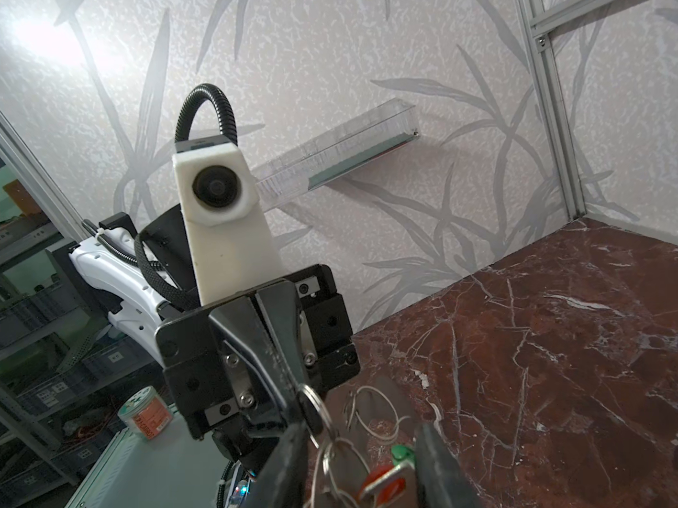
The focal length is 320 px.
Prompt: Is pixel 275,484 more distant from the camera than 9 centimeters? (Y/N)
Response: N.

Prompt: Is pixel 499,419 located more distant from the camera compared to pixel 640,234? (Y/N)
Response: N.

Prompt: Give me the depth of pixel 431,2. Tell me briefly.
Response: From the lens, pixel 431,2 is about 63.0 centimeters away.

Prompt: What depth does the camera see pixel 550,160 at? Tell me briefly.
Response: The camera depth at pixel 550,160 is 73.0 centimeters.

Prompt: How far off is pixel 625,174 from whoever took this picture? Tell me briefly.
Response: Pixel 625,174 lies at roughly 59.3 centimeters from the camera.

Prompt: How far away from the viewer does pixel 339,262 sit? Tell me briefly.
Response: The depth of pixel 339,262 is 78.8 centimeters.

